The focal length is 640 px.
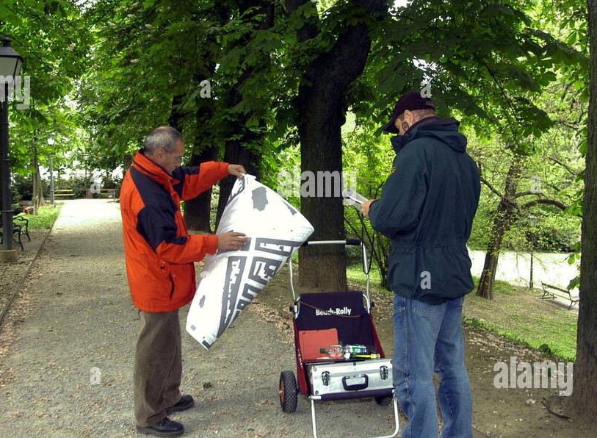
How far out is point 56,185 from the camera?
53.5 m

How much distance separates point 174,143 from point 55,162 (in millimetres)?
43140

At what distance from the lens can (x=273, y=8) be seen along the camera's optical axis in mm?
11232

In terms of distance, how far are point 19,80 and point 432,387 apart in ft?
38.3

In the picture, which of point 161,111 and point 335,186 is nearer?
point 335,186

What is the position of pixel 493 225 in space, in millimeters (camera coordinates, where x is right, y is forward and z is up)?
(5889, 19232, -187)

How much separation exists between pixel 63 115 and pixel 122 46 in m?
12.4

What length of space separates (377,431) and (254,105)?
4.66m

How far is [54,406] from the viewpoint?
5449 millimetres

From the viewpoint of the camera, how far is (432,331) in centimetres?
371

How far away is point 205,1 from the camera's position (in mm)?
11556

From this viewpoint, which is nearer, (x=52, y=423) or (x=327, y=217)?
(x=52, y=423)

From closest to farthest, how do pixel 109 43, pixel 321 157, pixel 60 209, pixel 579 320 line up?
pixel 579 320 → pixel 321 157 → pixel 109 43 → pixel 60 209

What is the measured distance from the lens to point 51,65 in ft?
54.0

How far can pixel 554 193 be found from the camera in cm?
1884

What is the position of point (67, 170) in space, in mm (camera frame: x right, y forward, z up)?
(-19202, 54225, 4012)

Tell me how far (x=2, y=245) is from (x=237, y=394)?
1151 cm

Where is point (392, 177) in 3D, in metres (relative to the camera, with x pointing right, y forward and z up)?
(0.53, 3.63, 0.23)

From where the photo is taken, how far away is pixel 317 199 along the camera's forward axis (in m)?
8.22

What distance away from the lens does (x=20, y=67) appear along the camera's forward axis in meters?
12.2

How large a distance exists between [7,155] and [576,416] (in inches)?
474

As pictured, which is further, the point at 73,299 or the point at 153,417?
the point at 73,299

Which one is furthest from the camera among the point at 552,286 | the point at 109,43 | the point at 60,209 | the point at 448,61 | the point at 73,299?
the point at 60,209
